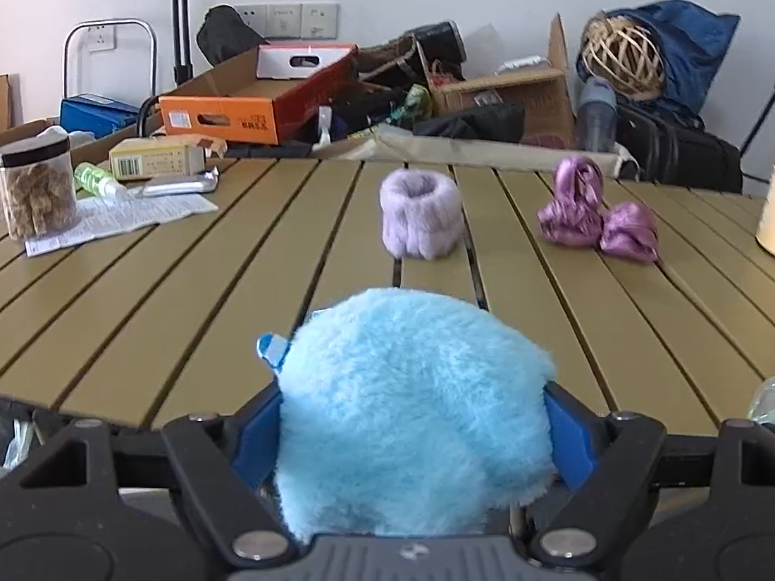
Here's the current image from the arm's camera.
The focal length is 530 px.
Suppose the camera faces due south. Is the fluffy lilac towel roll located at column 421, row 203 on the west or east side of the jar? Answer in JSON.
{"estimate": "west"}
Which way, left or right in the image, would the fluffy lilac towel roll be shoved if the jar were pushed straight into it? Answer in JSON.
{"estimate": "right"}
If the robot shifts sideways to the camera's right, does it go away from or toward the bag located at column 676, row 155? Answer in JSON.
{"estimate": "toward"}
